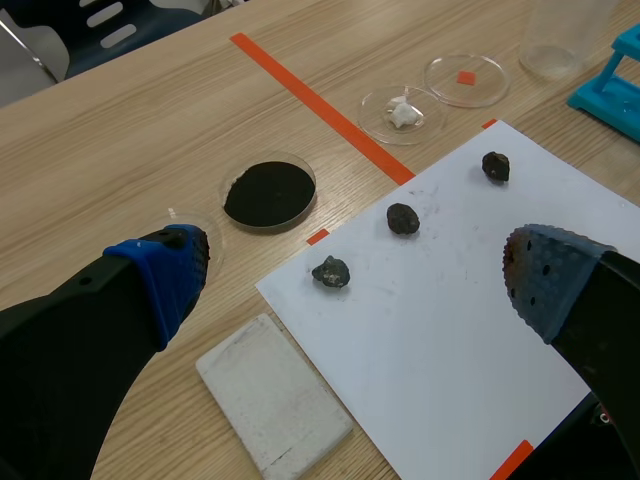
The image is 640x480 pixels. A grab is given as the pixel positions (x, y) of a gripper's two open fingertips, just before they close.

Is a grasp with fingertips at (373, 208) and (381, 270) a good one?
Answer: No

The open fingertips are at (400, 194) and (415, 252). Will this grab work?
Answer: Yes

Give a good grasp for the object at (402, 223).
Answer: [[372, 218], [431, 228]]

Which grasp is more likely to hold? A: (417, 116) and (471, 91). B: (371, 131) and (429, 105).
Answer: B

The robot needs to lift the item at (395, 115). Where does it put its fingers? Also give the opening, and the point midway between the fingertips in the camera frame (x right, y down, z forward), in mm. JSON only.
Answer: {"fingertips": [[378, 122], [419, 108]], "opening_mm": 48, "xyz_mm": [78, -137, 406]}

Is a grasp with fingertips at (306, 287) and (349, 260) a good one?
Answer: Yes

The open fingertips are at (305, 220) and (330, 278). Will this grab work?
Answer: No

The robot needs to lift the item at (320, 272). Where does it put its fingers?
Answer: [[318, 247], [347, 309]]

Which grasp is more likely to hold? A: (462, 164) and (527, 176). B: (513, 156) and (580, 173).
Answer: A

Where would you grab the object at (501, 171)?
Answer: [[468, 162], [521, 180]]

